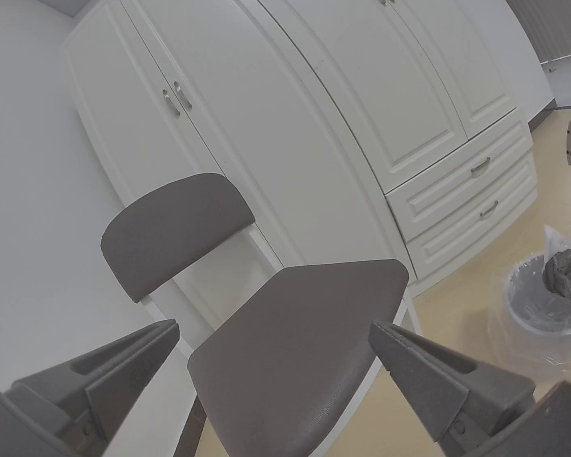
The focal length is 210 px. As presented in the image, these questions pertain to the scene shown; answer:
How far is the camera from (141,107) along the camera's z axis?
0.551 metres

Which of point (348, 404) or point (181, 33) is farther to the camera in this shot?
point (181, 33)

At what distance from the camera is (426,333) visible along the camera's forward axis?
1.938ft

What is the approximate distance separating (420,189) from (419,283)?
366 mm

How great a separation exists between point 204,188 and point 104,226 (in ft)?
1.987

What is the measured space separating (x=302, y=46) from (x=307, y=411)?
2.681 feet

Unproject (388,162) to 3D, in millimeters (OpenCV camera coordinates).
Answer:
(323, -201, 607)

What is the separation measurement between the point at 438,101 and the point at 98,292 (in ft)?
4.460

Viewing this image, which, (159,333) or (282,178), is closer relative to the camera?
(159,333)

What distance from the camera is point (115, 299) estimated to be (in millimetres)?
635

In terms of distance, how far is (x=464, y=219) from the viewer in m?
0.652

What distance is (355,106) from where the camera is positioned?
1.844 ft

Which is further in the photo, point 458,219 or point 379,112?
point 458,219

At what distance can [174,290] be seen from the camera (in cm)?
93.3

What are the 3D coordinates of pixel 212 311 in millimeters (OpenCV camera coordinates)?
(-280, 325, 758)

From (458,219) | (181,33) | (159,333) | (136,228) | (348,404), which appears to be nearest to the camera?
(159,333)

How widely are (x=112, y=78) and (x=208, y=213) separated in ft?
2.189

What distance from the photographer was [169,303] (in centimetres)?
87.3

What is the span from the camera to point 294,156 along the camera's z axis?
0.606 meters

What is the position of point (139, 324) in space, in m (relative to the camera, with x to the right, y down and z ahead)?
(-0.565, 0.384, 0.675)

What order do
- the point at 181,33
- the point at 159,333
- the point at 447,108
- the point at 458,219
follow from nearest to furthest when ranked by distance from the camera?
1. the point at 159,333
2. the point at 181,33
3. the point at 447,108
4. the point at 458,219

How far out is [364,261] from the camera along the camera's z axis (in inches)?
16.01

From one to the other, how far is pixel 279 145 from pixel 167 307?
2.764 feet
